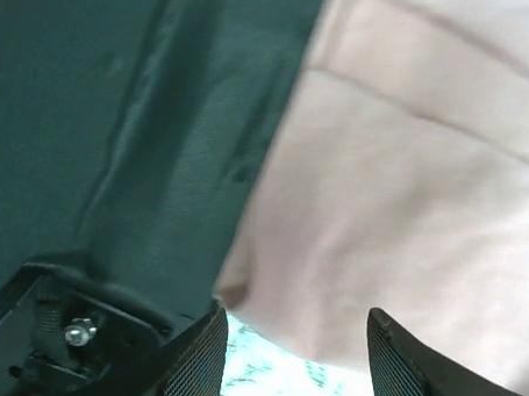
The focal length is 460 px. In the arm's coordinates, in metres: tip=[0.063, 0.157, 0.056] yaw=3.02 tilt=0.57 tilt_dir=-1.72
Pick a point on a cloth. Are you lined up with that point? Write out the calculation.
Cloth: at (466, 179)
Spot straight below the gripper: (295, 272)
Offset right in the picture ≈ 0.067 m
Offset up in the picture ≈ 0.040 m
Picture right, in the arm's axes = (cos(yaw), sin(yaw)) = (cos(3.02), sin(3.02)) = (-0.993, 0.121)
Picture up, in the arm's axes = (-sin(yaw), cos(yaw)) = (-0.121, -0.993)
Move = offset right × picture right + offset up × picture up = 0.067 × (-0.993, 0.121) + 0.040 × (-0.121, -0.993) = (-0.071, -0.032) m
Goal = tip + move = (0.063, 0.157) + (-0.071, -0.032) = (-0.008, 0.125) m
Length of the move = √((-0.071)² + (-0.032)²) = 0.078 m
Lined up (within 0.02 m)? 0.078 ≥ 0.02, so no
